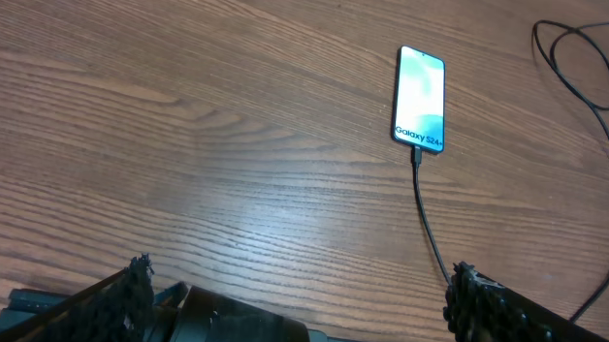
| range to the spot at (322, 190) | 13.9 inches. |
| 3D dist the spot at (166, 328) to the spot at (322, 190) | 9.2 inches. |
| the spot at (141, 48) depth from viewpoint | 13.5 inches. |
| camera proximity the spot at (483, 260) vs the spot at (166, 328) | The spot at (166, 328). |
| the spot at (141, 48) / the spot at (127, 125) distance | 3.7 inches. |
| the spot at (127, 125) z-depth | 12.3 inches. |
